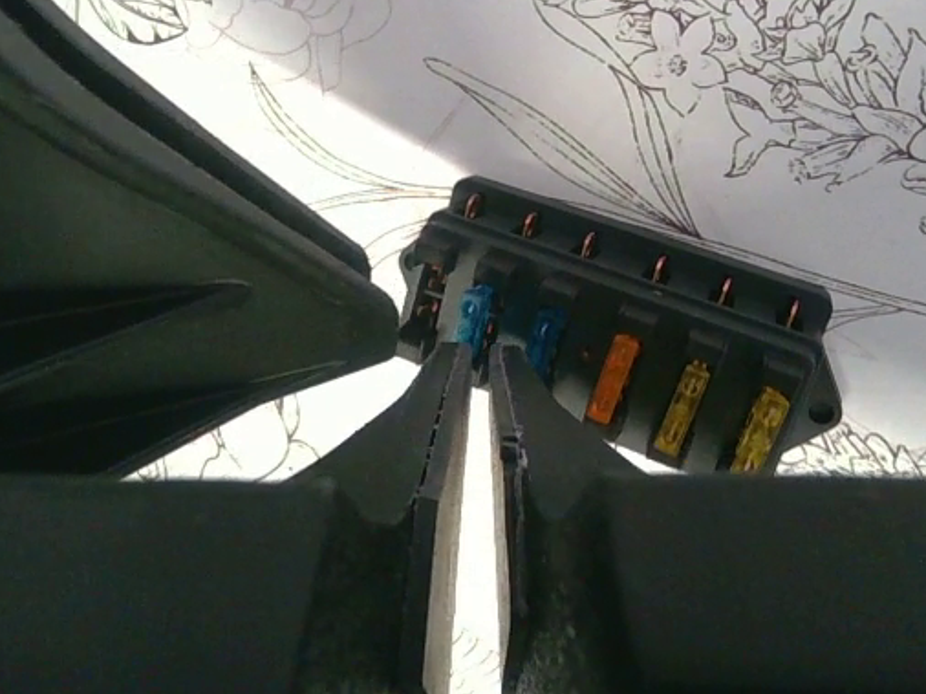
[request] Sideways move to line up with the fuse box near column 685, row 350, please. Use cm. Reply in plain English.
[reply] The side-to-side move that centers the gripper on the fuse box near column 685, row 350 is 4.6 cm right.
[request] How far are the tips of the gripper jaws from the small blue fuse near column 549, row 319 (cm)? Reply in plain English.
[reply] The Euclidean distance from the gripper fingertips to the small blue fuse near column 549, row 319 is 2.1 cm.
